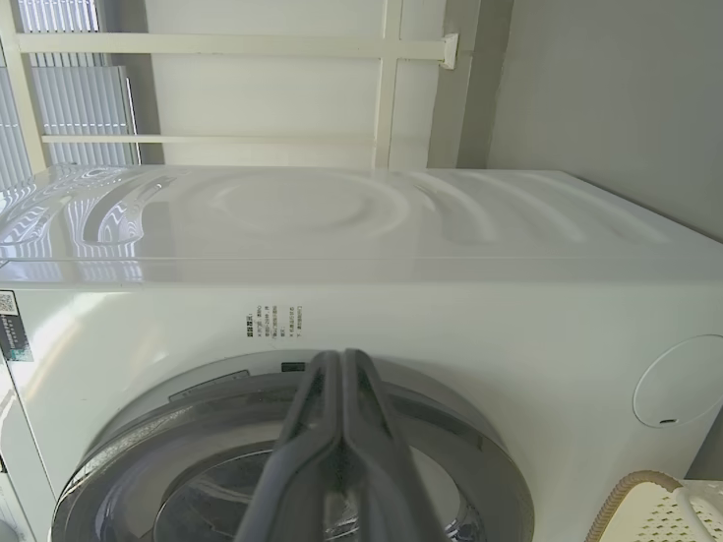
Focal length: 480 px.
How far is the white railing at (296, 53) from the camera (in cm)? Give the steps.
True span ≈ 88.5 cm
Endpoints: (4, 53), (455, 53)
Apparent span = 455 − 4 = 451 px
Distance from the camera = focal length × true span ÷ apparent span = 480 × 88.5 ÷ 451 = 94.2 cm
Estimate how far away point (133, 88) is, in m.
1.044
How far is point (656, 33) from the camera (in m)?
0.572
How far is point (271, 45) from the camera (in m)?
1.004
